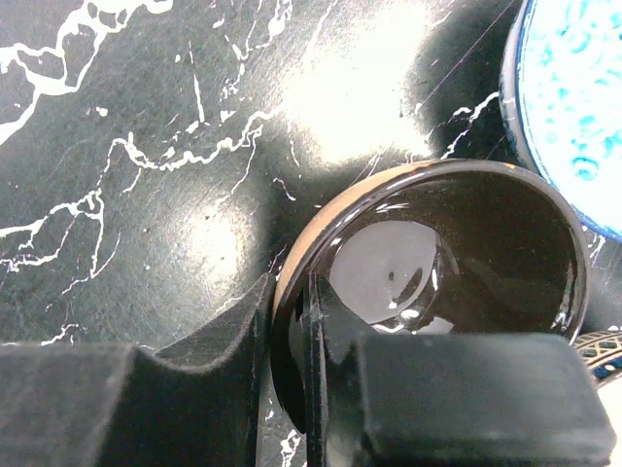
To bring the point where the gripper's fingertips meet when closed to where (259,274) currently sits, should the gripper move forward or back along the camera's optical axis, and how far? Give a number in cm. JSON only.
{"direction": "forward", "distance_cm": 3.1}

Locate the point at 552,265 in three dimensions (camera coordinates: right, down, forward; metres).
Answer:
(0.089, 0.010, 0.140)

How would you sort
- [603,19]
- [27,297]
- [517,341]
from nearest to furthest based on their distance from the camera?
[517,341], [603,19], [27,297]

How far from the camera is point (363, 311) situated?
181mm

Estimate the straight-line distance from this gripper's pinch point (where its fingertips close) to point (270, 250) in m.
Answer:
0.03

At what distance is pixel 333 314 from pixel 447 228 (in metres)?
0.09

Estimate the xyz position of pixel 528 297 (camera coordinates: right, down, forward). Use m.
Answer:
(0.086, 0.024, 0.151)

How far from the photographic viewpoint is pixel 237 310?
10.1 centimetres

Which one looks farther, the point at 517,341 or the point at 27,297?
the point at 27,297

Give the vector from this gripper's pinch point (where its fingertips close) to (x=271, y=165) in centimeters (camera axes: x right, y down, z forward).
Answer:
(-1.0, -4.8, 2.0)

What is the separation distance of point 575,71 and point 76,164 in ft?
0.71

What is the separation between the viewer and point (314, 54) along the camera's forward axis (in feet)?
0.52

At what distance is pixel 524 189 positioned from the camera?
0.12 meters

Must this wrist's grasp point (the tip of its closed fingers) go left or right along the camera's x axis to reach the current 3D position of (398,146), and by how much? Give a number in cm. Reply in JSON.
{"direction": "right", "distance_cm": 4.7}

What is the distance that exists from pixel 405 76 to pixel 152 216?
12.8cm

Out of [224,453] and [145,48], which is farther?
[145,48]

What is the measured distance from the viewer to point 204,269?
179 mm

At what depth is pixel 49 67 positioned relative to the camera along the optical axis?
0.16 meters

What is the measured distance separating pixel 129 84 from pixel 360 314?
143 millimetres

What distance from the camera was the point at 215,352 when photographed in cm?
7.1

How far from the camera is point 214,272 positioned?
7.06 inches

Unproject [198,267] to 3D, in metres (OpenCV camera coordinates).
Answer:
(-0.053, 0.014, 0.178)

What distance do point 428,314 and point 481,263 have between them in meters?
0.04

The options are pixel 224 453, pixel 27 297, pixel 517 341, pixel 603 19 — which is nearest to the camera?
pixel 517 341

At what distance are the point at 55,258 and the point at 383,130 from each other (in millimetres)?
160

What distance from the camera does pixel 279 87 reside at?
0.16 meters

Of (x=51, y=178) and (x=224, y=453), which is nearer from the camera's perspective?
(x=224, y=453)
